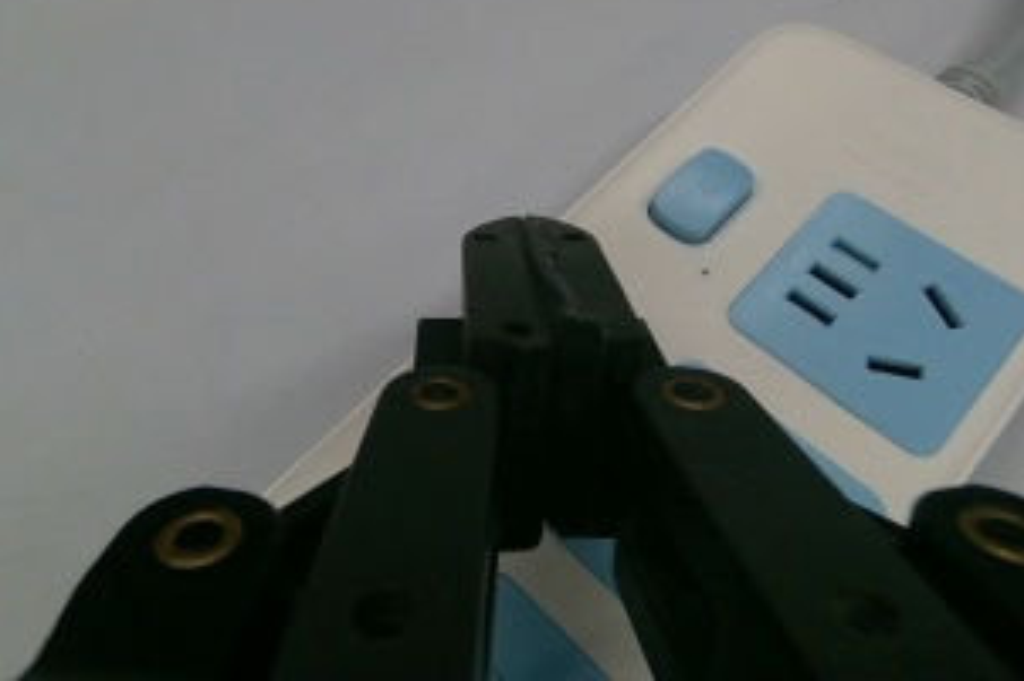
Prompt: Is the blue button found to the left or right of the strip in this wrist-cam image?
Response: left

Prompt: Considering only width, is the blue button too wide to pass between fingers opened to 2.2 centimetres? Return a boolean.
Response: False

